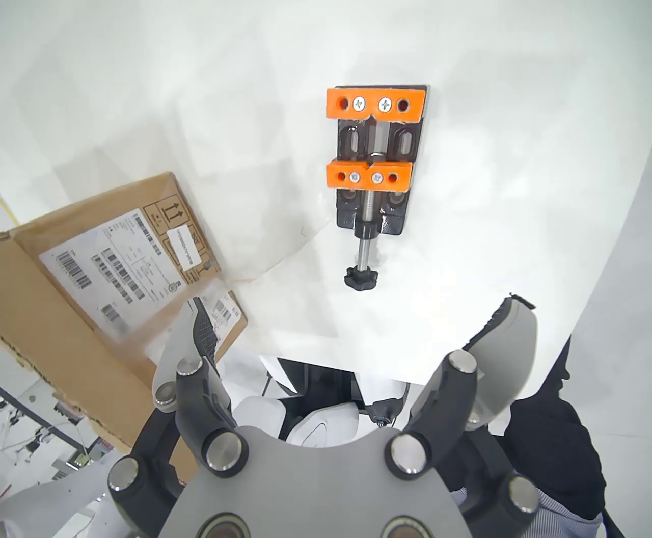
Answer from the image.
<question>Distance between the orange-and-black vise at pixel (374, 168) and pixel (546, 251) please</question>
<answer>6.5 inches</answer>
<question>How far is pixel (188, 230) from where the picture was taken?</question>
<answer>12.0 inches</answer>
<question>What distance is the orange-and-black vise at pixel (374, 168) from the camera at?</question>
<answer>6.3 inches</answer>
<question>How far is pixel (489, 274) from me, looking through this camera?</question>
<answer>9.0 inches</answer>
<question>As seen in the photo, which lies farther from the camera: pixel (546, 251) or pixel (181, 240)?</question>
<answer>pixel (181, 240)</answer>
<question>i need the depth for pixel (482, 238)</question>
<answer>8.3 inches</answer>
